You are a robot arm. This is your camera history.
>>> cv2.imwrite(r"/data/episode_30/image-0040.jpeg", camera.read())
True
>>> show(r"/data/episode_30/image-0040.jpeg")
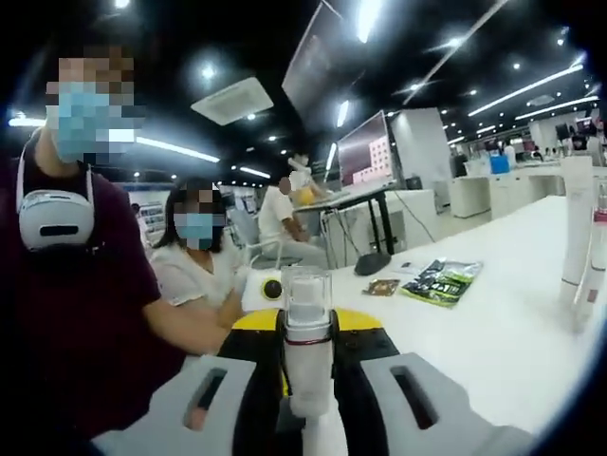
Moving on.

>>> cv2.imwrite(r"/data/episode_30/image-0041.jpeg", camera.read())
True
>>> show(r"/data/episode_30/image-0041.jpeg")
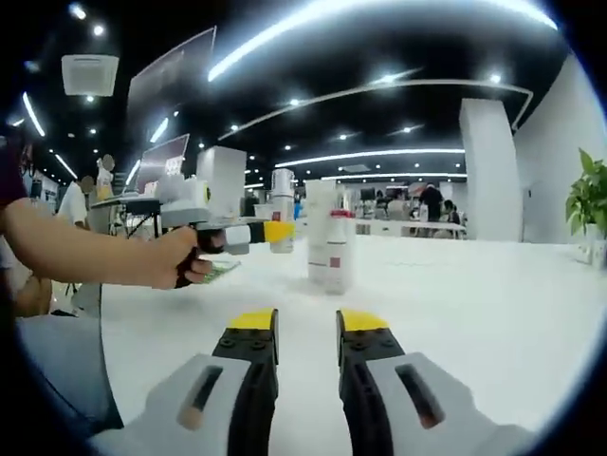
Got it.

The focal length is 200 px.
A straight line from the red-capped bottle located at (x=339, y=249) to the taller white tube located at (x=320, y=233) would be 0.07 m long.
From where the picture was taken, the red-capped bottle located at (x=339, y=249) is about 0.30 m away.
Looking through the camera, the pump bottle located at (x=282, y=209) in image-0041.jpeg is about 0.28 m away.
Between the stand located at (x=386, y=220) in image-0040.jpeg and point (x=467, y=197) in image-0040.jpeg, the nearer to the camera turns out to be the stand located at (x=386, y=220) in image-0040.jpeg.
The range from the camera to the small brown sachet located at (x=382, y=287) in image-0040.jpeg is 0.35 m.
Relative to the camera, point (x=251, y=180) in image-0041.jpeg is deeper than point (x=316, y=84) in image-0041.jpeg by 2.86 m.
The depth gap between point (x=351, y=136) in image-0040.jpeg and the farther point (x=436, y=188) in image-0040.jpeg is 2.79 m.
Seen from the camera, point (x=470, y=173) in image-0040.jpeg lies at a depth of 2.27 m.
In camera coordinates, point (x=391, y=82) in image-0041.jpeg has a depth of 2.04 m.
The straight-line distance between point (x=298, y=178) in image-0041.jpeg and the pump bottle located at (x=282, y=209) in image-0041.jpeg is 5.08 m.
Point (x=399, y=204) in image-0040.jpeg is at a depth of 1.84 m.
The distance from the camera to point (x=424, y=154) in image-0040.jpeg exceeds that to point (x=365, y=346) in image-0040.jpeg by 3.65 m.
